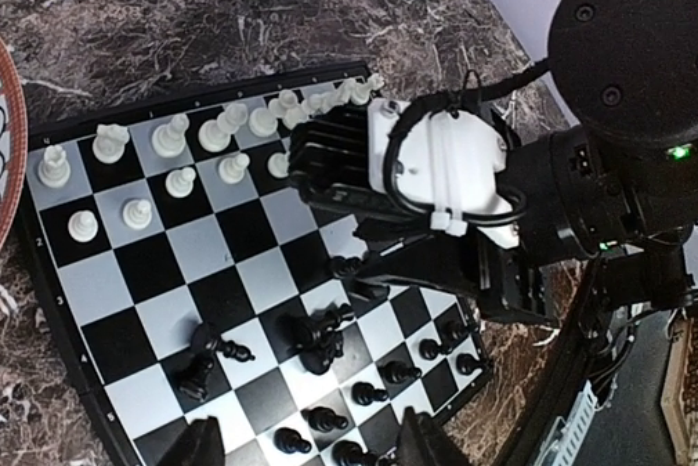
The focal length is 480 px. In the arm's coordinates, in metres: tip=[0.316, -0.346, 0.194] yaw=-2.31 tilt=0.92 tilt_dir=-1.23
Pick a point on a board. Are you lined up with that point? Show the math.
Board: pixel (119, 343)
Spot straight below the gripper: (147, 386)
Gap right in the picture ≈ -0.016 m
Gap up in the picture ≈ 0.022 m
Picture right, in the arm's axes = (cos(yaw), sin(yaw)) = (cos(-2.31), sin(-2.31)) = (-0.674, -0.739)
Picture up, in the arm's axes = (-sin(yaw), cos(yaw)) = (0.739, -0.674)
Move = gap right × picture right + gap up × picture up = -0.016 × (-0.674, -0.739) + 0.022 × (0.739, -0.674) = (0.027, -0.003) m
Target = tip + move = (0.316, -0.346) + (0.027, -0.003) = (0.343, -0.349) m
Distance to move = √(0.027² + (-0.003)²) = 0.027 m
Lined up (within 0.02 m)? 0.027 ≥ 0.02, so no
